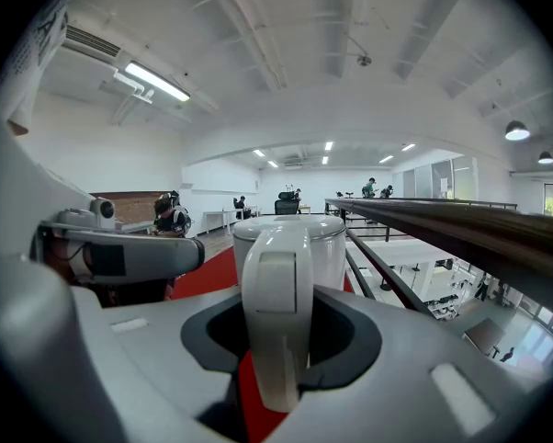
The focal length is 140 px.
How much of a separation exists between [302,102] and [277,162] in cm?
329.4

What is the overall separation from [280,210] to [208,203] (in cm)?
287.9

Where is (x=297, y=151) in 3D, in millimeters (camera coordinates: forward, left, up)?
(4768, -756, 2632)

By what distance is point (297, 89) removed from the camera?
6.527ft

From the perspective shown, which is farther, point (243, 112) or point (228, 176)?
point (228, 176)

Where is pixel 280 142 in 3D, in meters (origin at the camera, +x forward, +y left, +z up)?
(2.342, -0.065, 1.457)

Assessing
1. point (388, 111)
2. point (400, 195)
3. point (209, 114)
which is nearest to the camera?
point (388, 111)

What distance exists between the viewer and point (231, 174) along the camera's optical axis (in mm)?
5081

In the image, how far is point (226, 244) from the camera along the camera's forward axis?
307.2 centimetres

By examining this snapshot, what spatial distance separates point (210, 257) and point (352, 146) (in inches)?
226.07

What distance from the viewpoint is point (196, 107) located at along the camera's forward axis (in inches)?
89.95

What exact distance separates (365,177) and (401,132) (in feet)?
11.126

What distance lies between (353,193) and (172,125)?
595.4 centimetres

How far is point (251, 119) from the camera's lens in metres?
2.359

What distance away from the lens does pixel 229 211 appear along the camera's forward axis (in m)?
4.117

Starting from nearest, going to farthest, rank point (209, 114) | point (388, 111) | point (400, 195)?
1. point (388, 111)
2. point (209, 114)
3. point (400, 195)

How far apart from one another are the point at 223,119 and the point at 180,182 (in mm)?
1865

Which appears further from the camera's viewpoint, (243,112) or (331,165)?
(331,165)

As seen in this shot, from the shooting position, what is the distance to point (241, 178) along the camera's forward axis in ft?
18.395

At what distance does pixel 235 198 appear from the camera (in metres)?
5.346

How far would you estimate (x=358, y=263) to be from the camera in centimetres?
243.3

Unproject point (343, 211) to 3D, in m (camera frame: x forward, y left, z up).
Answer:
(1.051, -0.543, 0.077)

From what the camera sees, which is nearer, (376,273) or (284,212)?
(284,212)
